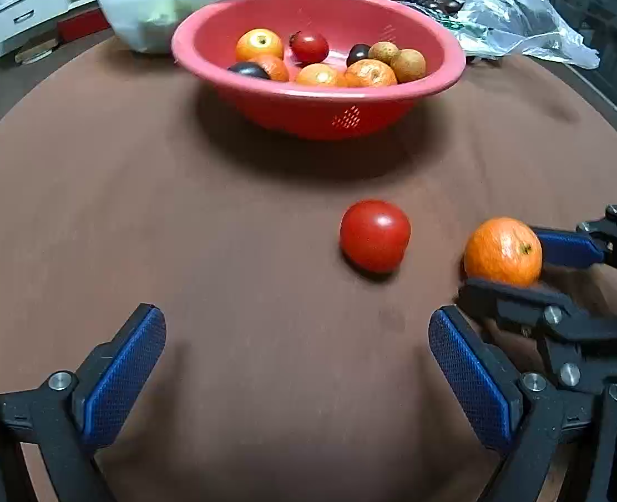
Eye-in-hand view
What's the camera depth reading for point (x=431, y=284)?
[a] 0.53 m
[b] 0.94 m
[c] 0.16 m
[d] 0.29 m
-> c
whats closer to the camera point (x=147, y=467) or point (x=292, y=218)
[a] point (x=147, y=467)
[b] point (x=292, y=218)
-> a
Depth reading at point (x=357, y=209)?
[a] 0.09 m
[b] 0.16 m
-> b
camera to point (x=229, y=335) distance pls
[a] 0.10 m
[b] 0.15 m
-> b
What is the true 3D distance from point (x=330, y=361) to point (x=292, y=218)?
[a] 0.23 m
[b] 0.13 m
[c] 0.08 m
[d] 0.39 m
-> c
Now find how far point (x=357, y=209) is from point (x=147, y=467).
[a] 0.15 m
[b] 0.30 m
-> a
In this picture, how far from the camera is point (x=330, y=361)?
[a] 0.08 m
[b] 0.14 m
-> b
Looking at this photo, what's the depth of point (x=188, y=304)?
[a] 0.15 m
[b] 0.10 m
[c] 0.36 m
[d] 0.23 m
-> a
